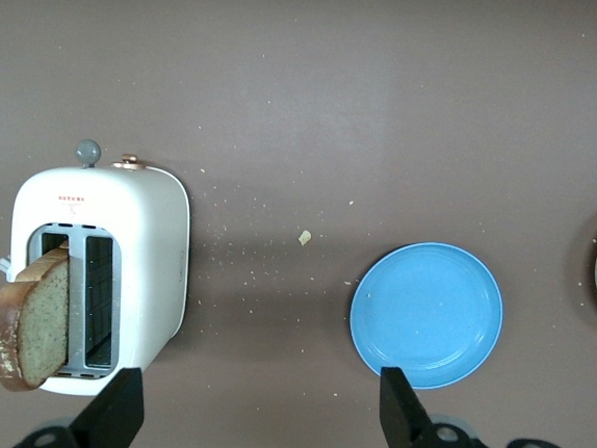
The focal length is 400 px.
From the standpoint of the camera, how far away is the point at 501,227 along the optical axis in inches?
21.01

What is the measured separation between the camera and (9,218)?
51.8cm

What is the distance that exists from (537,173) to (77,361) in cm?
57.7

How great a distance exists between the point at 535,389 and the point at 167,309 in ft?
1.665

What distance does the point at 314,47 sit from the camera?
499 mm

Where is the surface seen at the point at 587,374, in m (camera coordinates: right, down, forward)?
(0.398, 0.208, 0.562)

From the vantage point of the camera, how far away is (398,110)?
0.512 meters

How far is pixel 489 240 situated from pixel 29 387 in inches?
20.90

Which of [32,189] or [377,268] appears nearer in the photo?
[32,189]

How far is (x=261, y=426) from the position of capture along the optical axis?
563 millimetres

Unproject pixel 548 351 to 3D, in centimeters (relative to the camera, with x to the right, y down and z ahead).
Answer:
(34.3, 17.6, 55.7)

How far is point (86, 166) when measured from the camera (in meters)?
0.376

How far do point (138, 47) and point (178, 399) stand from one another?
0.471 meters

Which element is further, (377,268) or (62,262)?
(377,268)

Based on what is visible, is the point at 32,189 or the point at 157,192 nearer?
the point at 32,189

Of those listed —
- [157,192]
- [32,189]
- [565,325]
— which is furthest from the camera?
[565,325]

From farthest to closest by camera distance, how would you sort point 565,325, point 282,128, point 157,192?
point 565,325 → point 282,128 → point 157,192

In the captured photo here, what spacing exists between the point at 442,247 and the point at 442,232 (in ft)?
0.080

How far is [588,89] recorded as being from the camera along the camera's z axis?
513 mm

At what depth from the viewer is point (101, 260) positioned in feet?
1.313

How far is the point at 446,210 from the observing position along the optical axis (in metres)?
0.529

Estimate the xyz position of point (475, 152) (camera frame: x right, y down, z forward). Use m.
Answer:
(0.227, -0.092, 0.520)

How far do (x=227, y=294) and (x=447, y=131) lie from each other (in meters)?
0.356
